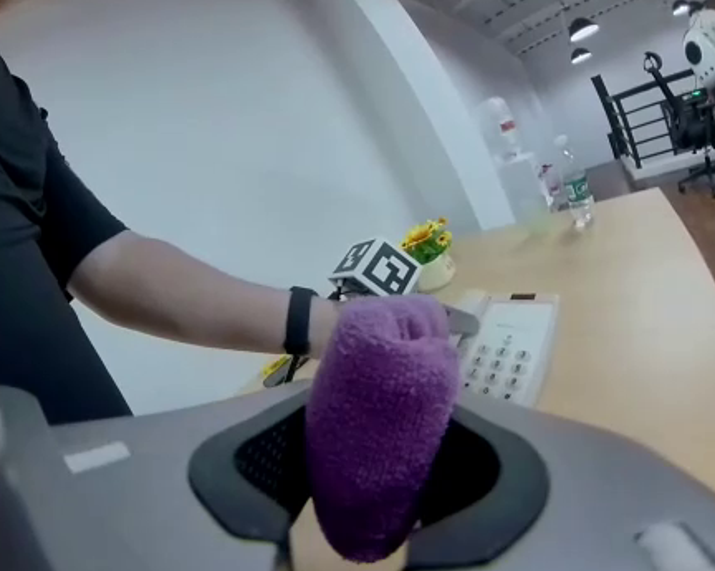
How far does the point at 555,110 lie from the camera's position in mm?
3326

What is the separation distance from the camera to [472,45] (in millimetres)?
2516

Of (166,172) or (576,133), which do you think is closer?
(166,172)

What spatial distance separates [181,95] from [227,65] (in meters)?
0.258

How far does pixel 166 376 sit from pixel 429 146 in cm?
144.8

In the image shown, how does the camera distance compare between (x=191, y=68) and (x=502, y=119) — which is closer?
(x=191, y=68)

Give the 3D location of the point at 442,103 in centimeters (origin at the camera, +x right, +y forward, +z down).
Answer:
(46.8, 113.6, -101.2)

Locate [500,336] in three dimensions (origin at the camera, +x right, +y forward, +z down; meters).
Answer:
(0.194, 0.311, 0.074)

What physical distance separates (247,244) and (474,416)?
0.869 metres

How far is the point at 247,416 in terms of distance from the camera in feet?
0.242

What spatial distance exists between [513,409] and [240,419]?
0.295 feet

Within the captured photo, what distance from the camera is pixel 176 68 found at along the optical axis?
2.115ft

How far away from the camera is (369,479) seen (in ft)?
0.236

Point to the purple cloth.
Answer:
(378,401)

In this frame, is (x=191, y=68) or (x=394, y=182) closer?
(x=191, y=68)

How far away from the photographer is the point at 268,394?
92 mm

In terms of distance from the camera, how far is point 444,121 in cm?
111.5

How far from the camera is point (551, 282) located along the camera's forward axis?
1.358ft
